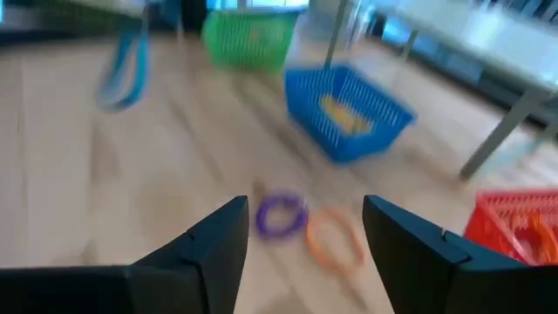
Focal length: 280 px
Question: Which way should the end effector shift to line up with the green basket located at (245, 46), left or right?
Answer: Left.

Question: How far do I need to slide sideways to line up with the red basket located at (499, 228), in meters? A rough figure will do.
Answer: 0.17 m to the right.

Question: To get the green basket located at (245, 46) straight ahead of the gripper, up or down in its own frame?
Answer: Up.

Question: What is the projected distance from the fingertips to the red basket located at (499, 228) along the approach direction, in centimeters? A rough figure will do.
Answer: 11 cm.

